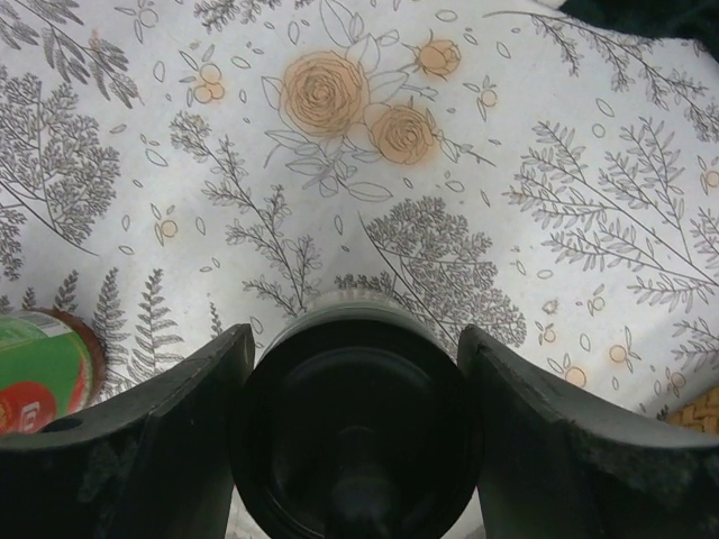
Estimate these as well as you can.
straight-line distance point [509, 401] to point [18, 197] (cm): 22.4
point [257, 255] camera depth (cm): 22.1
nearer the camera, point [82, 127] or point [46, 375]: point [46, 375]
